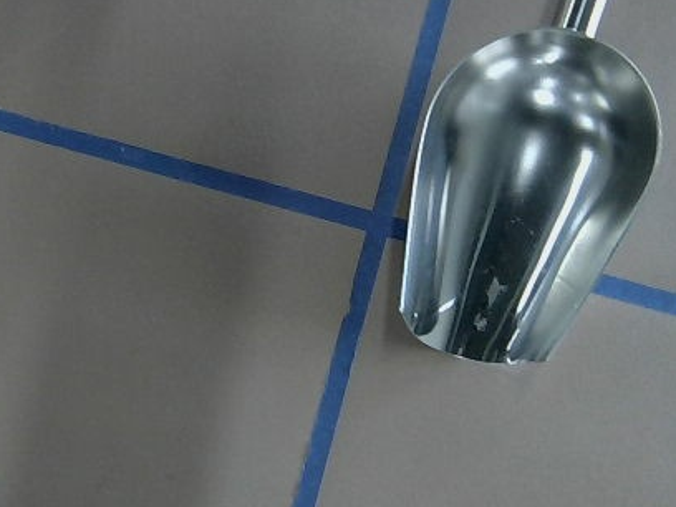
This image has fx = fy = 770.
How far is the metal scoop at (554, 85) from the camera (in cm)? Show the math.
Physical size ≈ 8.0 cm
Opposite edges: (479, 51), (660, 133)
Size in the image = √((660 − 479)² + (133 − 51)²) = 199 px
Depth = focal length × physical size / size in the image = 770 × 8.0 / 199 = 31.0 cm
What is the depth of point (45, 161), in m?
0.36
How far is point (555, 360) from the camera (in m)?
0.35
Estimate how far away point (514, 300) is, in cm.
32.8
